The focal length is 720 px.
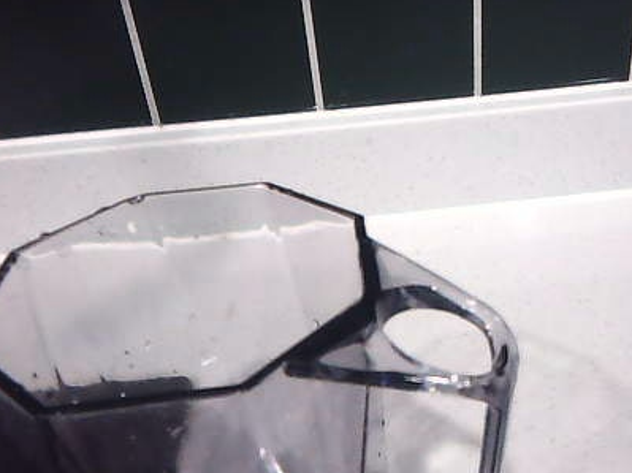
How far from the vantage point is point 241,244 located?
18.5 cm

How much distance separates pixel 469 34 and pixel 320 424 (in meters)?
0.250

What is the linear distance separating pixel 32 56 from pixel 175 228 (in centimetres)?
19.8

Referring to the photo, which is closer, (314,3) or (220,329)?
(220,329)

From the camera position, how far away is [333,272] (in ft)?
0.577

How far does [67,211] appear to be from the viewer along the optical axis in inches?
14.27

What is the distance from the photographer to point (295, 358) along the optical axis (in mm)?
118

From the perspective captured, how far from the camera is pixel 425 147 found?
0.347 meters

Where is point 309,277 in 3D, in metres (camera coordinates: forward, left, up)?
(0.184, 0.002, -0.010)

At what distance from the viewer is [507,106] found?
0.342m

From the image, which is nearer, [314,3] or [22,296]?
[22,296]

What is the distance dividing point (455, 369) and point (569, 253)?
0.313 feet

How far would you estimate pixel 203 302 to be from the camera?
194 millimetres

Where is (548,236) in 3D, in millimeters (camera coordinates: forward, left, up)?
(335, -111, 0)

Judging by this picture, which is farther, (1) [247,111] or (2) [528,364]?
(1) [247,111]

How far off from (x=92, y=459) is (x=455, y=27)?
270 millimetres

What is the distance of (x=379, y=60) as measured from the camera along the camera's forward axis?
0.341 meters

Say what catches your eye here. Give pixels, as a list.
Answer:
- mug (186, 366)
